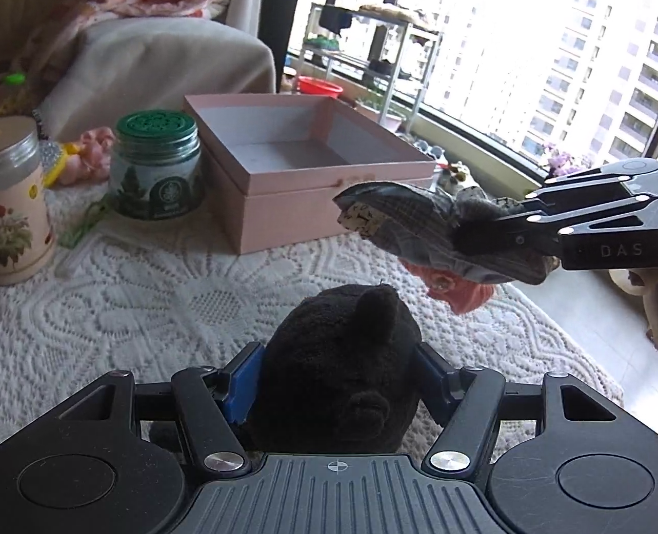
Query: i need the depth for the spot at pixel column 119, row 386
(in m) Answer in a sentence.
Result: Its depth is about 0.079 m.
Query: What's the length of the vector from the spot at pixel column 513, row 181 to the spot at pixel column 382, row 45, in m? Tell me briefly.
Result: Roughly 1.355 m in a straight line.
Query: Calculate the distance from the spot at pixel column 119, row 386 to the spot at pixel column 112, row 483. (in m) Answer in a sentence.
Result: I'd say 0.032 m.
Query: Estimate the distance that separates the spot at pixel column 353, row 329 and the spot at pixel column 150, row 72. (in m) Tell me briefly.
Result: 0.395 m or so.
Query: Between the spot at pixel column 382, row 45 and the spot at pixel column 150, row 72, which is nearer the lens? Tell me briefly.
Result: The spot at pixel column 150, row 72, it seems.
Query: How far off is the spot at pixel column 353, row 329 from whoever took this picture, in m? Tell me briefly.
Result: About 0.131 m.
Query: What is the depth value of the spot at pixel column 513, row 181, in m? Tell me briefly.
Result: Looks like 1.910 m.
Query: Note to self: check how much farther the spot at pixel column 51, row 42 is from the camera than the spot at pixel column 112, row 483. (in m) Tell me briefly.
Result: By about 0.345 m.
